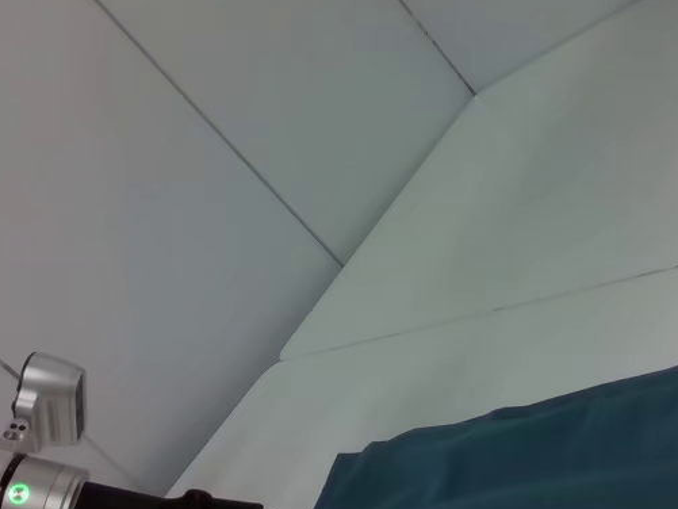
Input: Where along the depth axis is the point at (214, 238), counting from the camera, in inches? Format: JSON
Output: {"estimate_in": 42}
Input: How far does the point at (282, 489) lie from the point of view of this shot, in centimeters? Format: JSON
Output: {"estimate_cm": 73}
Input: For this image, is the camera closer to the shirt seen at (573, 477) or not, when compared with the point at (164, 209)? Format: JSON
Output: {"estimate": true}
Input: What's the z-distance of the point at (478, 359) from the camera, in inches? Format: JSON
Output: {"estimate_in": 25}
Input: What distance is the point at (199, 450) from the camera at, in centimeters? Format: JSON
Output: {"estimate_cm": 101}
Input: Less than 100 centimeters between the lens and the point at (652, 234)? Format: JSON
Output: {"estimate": true}
